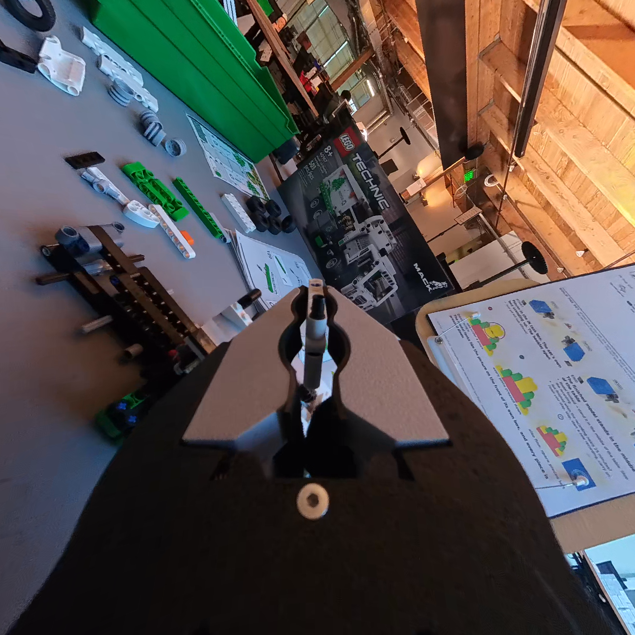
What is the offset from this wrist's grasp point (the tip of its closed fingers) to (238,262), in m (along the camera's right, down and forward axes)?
(-0.093, -0.050, 0.162)

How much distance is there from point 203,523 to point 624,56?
4.590m

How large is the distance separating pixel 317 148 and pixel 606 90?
4583 millimetres

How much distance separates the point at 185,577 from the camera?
4.1cm

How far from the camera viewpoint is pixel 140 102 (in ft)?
1.010

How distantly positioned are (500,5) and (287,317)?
6.134 meters

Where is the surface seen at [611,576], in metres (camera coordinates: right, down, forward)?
(4.454, 3.923, 4.034)

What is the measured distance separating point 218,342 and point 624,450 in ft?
1.636

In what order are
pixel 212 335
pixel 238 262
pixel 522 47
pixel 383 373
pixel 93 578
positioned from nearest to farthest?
pixel 93 578 → pixel 383 373 → pixel 212 335 → pixel 238 262 → pixel 522 47

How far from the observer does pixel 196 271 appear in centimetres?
24.9

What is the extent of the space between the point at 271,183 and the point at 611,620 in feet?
19.708

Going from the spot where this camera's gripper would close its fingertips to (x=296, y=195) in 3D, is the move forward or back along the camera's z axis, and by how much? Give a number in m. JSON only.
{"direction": "forward", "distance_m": 0.387}

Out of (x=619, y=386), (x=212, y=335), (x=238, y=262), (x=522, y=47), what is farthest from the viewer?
(x=522, y=47)

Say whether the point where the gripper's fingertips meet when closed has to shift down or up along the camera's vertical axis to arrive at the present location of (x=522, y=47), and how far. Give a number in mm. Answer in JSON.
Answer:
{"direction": "up", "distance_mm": 3815}

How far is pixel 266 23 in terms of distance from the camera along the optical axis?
2.740 meters

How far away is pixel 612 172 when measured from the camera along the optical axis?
3.443 meters

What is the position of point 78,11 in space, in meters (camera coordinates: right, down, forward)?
(-0.264, -0.338, 0.295)

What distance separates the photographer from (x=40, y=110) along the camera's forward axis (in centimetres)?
19.8

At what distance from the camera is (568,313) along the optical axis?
0.423 metres

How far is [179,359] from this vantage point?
157mm

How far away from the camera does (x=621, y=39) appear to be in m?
2.542

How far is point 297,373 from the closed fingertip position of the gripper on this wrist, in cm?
14.7

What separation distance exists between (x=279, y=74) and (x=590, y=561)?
8.488 meters

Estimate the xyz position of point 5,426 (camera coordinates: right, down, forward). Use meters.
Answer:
(-0.132, 0.046, 0.112)

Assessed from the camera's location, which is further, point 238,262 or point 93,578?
point 238,262

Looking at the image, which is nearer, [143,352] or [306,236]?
[143,352]

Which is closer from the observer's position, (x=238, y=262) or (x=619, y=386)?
(x=238, y=262)
